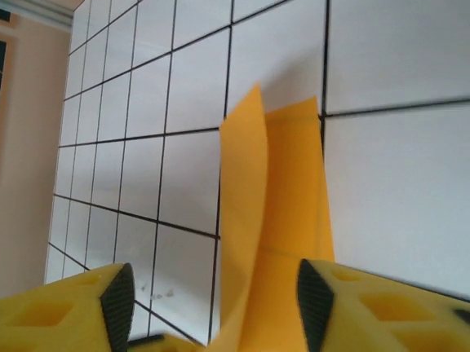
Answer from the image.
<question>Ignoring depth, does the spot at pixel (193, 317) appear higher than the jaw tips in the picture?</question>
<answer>No</answer>
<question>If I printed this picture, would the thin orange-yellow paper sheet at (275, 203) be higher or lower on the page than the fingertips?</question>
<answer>Higher</answer>
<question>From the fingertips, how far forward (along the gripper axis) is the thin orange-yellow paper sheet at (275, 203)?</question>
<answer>13.9 centimeters</answer>
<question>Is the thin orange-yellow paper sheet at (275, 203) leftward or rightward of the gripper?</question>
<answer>Right</answer>
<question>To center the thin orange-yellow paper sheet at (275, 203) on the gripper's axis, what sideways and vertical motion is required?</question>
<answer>4.9 centimeters to the right and 6.8 centimeters down</answer>
